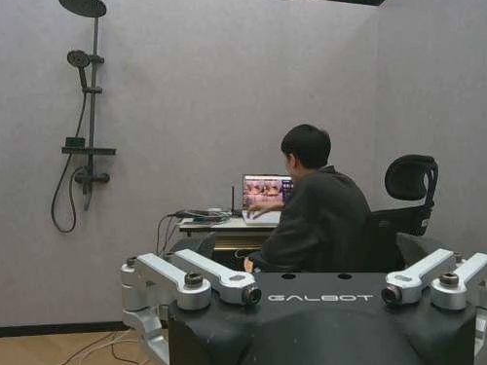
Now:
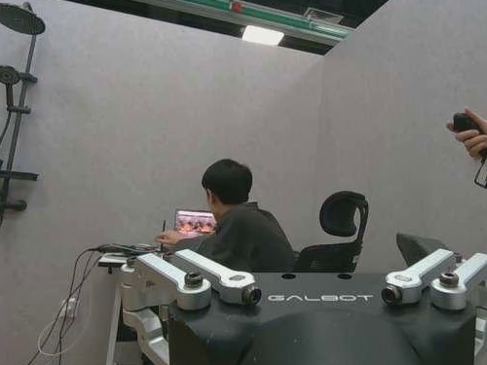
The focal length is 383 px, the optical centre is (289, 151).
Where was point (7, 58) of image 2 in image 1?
[76, 43]
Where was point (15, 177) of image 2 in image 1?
[97, 153]
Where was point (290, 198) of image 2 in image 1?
[351, 156]
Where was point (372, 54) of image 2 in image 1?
[434, 1]
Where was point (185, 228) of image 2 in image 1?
[253, 191]
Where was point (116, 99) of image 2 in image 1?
[176, 72]
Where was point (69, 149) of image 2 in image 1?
[140, 123]
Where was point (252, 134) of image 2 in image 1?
[310, 96]
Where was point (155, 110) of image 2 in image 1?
[214, 79]
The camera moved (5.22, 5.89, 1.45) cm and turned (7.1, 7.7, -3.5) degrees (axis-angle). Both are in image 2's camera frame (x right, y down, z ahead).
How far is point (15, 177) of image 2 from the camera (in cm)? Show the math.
In image 1: (97, 153)
Lens distortion: small
With the camera's turn undone = (97, 153) rotated by (-7.1, -7.7, 3.5) degrees = (25, 188)
Shift in y = 188 - 177 = 11 px
Pixels from centre = 188 - 151 = 37 px
Depth = (focal length * move down - pixels from centre * move ahead) / shift = (383 * 5.89 - 37 * 1.45) / 11 = (2255.87 - 53.65) / 11 = 2202.22 / 11 = 200.2 cm
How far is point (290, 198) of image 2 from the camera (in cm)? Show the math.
In image 1: (351, 156)
Lens distortion: small
With the camera's turn undone = (351, 156) rotated by (-7.1, -7.7, 3.5) degrees = (297, 206)
Shift in y = 206 - 198 = 8 px, too small to triangulate
Depth by eye ≈ 257.7 cm
